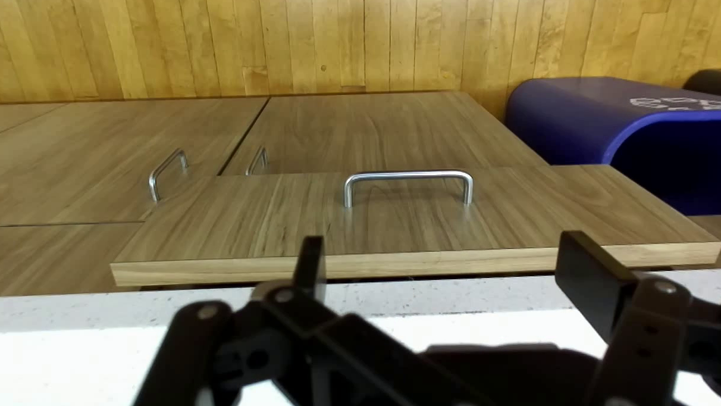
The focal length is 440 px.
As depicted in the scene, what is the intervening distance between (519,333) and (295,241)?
6.52 inches

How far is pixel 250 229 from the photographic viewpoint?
339 millimetres

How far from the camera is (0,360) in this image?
26.7 centimetres

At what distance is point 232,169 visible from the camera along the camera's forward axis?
0.582 m

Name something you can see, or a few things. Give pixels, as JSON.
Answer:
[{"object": "handle", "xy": [408, 174]}]

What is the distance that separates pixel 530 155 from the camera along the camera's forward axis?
620 mm

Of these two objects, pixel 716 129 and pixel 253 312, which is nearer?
pixel 253 312

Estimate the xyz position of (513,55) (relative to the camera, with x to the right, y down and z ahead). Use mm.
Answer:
(343, -333, 986)

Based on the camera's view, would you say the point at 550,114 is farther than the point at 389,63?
No

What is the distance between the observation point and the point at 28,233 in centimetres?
42.7

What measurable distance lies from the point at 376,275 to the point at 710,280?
23.1cm

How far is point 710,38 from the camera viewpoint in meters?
0.988

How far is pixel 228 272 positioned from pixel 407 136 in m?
0.451

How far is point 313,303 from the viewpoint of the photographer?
113mm

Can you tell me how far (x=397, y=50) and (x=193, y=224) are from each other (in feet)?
2.463

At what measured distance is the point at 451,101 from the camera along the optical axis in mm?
893

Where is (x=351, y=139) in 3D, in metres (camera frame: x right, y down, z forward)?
(-0.013, -0.098, 0.676)

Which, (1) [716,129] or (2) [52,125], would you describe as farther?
(2) [52,125]
